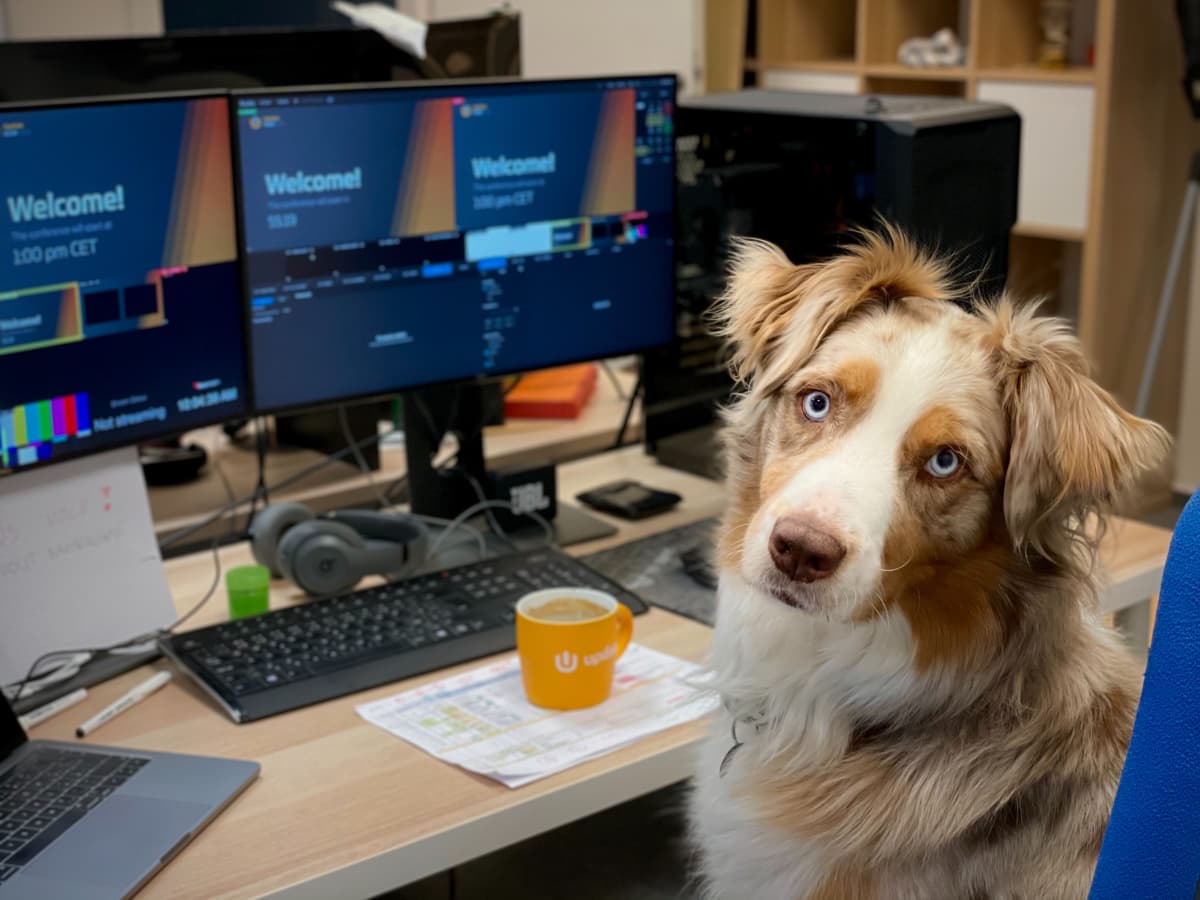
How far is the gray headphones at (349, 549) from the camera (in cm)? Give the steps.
Edges: (249, 538), (426, 555)
True size across the line of sight ≈ 22.6 cm
Size in the image = √((426 - 249)² + (555 - 538)²) = 178 px
Focal length ≈ 1380 px
Distance from the camera = focal length · true size / size in the image = 1380 · 22.6 / 178 = 175.2 cm
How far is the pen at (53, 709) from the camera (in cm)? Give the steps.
Edges: (22, 725), (87, 692)
True size across the line of sight ≈ 7.7 cm
Size in the image = √((87 - 22)² + (725 - 692)²) = 73 px
Distance from the camera = focal length · true size / size in the image = 1380 · 7.7 / 73 = 145.6 cm
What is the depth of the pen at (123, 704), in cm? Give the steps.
Edges: (75, 734), (171, 673)
True size across the line of sight ≈ 12.1 cm
Size in the image = √((171 - 75)² + (734 - 673)²) = 114 px
Distance from the camera = focal length · true size / size in the image = 1380 · 12.1 / 114 = 146.5 cm
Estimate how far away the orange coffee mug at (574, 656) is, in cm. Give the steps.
Edges: (573, 587), (573, 711)
True size across the line of sight ≈ 13.0 cm
Size in the image = 711 - 587 = 124 px
Distance from the camera = focal length · true size / size in the image = 1380 · 13.0 / 124 = 144.7 cm
